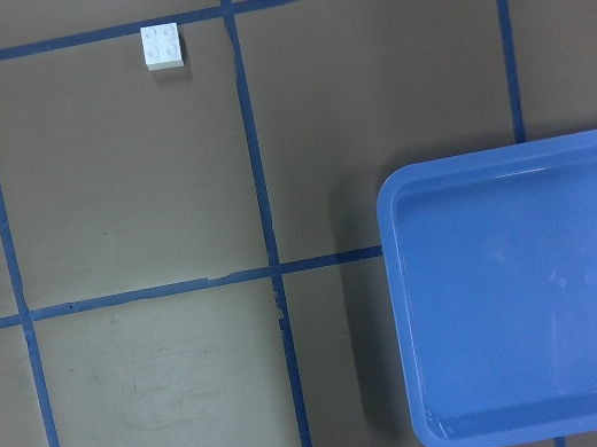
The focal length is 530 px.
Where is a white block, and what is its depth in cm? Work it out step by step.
Position in the image: (162, 46)
Opposite edges: (158, 25), (165, 68)
Size in the image = sqrt((165 - 158)^2 + (68 - 25)^2) = 44 px
Physical size ≈ 3.5 cm
Depth = focal length * physical size / size in the image = 530 * 3.5 / 44 = 42.2 cm
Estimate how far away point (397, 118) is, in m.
0.481
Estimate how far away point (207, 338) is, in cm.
50.0
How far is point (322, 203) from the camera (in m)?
0.488
